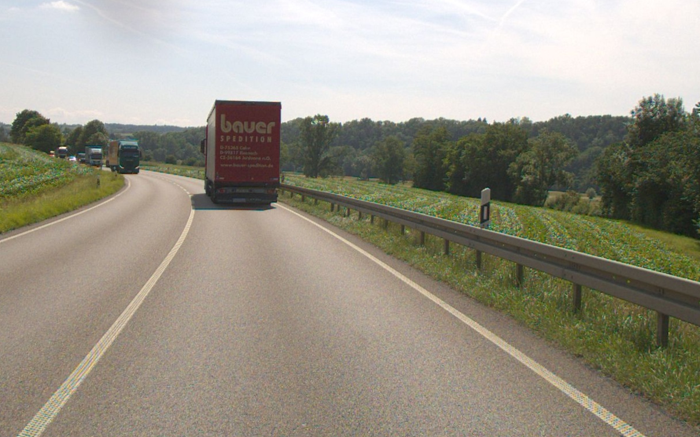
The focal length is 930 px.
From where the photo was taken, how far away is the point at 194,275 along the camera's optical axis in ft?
43.0

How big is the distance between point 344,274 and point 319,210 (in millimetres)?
16840

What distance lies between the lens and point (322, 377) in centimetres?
696

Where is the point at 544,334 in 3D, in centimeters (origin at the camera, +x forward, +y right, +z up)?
(906, 184, -104)

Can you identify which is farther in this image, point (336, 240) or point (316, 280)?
point (336, 240)

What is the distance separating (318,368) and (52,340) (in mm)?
2562

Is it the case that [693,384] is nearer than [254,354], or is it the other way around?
[693,384]

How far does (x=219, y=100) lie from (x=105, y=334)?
2698 cm

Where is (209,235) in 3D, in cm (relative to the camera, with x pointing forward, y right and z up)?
(2063, -312, -36)

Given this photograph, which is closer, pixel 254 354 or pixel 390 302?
pixel 254 354

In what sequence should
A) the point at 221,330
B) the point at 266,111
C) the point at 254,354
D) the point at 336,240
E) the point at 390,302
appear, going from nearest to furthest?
the point at 254,354, the point at 221,330, the point at 390,302, the point at 336,240, the point at 266,111

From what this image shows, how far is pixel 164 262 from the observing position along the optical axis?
48.4 feet

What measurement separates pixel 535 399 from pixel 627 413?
61 centimetres

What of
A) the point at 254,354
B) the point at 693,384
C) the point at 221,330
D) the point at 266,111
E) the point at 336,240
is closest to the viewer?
the point at 693,384

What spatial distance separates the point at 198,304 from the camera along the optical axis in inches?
410

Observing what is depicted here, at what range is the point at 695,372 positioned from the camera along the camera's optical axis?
6.76 metres

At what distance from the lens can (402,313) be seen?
10.1 meters

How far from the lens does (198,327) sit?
905cm

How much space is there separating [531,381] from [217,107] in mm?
28922

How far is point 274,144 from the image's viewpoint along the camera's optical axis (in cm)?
3523

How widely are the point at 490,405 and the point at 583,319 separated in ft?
9.28

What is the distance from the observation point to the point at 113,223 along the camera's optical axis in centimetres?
2457

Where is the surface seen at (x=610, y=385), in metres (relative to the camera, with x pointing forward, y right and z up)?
(6.93, 1.87, -1.14)
